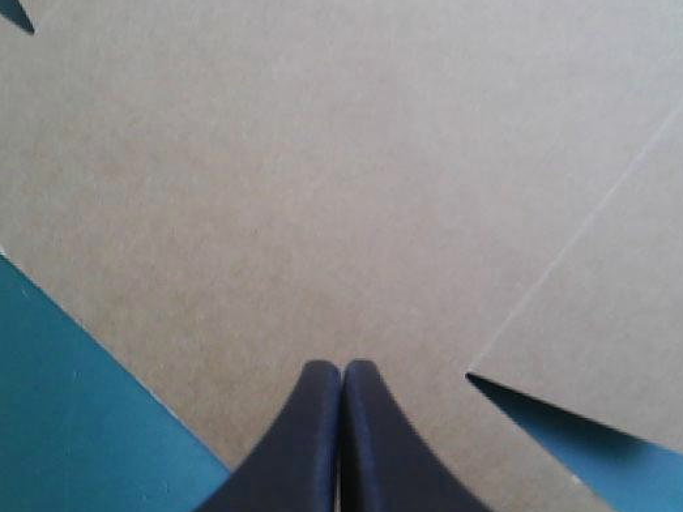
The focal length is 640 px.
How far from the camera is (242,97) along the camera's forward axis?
355 millimetres

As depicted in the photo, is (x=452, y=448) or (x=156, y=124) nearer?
(x=452, y=448)

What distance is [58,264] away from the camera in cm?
32.2

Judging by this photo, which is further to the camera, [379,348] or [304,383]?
[379,348]

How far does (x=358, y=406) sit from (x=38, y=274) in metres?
0.268

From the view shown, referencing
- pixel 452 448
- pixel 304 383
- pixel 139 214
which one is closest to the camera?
pixel 304 383

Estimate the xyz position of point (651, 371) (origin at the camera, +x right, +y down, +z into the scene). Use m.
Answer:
(0.128, 0.048, 0.272)

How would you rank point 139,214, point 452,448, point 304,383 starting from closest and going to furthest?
point 304,383 → point 452,448 → point 139,214

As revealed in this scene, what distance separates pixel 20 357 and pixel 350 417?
0.850ft

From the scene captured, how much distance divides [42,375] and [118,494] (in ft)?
0.217

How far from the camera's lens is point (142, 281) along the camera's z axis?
1.049 ft

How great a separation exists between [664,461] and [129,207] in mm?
274

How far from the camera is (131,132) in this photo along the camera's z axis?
347 mm

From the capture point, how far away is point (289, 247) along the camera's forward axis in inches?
12.87

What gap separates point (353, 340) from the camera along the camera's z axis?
0.311 meters

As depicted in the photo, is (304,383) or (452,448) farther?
(452,448)

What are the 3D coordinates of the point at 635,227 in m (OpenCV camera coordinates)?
(0.127, -0.012, 0.282)

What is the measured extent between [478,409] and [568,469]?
4.3 cm

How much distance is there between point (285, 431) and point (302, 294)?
22.7 cm

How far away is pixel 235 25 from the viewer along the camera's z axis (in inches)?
14.49

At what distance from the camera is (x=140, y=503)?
0.286 metres

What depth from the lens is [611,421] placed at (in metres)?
0.270

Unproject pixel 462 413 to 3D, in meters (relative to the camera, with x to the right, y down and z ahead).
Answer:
(0.053, 0.068, 0.284)
